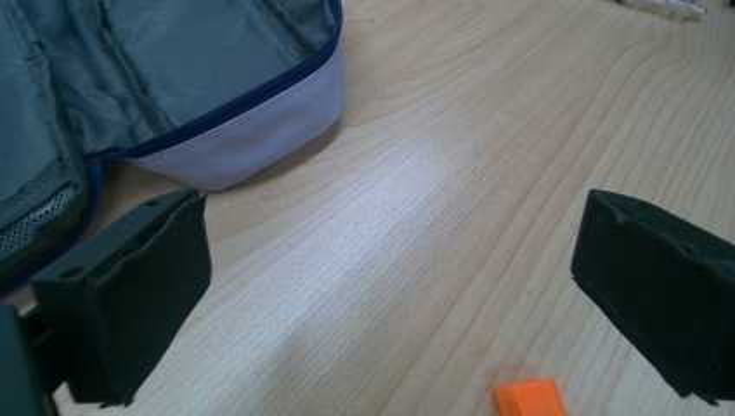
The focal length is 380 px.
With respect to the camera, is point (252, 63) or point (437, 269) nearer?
point (437, 269)

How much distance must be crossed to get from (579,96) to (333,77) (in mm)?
166

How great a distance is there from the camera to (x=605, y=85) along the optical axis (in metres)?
0.252

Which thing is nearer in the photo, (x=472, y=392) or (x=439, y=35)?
(x=472, y=392)

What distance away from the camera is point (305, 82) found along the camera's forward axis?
0.584 feet

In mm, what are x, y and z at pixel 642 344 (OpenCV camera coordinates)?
(53, 26, 72)

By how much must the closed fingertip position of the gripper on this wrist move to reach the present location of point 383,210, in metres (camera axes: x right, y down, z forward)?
(-0.002, -0.001, 0.082)

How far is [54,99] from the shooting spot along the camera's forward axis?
177 mm

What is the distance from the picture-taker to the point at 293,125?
0.184 meters

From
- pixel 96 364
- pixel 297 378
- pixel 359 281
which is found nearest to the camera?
pixel 96 364

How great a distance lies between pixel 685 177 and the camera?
0.220 metres

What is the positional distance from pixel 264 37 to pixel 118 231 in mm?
206

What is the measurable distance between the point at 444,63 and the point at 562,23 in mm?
109

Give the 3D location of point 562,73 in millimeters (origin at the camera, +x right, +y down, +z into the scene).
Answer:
(132, -91, 253)

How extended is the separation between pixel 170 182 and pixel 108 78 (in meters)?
0.080

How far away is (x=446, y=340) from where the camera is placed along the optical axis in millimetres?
166

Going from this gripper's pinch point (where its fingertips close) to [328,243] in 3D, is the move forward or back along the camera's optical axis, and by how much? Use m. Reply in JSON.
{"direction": "forward", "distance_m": 0.071}

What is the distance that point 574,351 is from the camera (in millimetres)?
168

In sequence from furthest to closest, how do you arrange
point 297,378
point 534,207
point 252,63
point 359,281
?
1. point 252,63
2. point 534,207
3. point 359,281
4. point 297,378

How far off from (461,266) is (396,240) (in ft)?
0.112

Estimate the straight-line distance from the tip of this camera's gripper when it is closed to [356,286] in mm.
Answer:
73

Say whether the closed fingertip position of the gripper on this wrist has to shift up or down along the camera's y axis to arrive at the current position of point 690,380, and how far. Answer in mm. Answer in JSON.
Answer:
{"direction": "down", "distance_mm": 27}

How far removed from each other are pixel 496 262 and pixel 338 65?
12.7cm

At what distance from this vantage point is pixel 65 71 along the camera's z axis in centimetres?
20.3

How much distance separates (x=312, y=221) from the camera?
0.188 metres

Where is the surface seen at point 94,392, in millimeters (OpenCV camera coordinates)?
(-44, 30, 60)
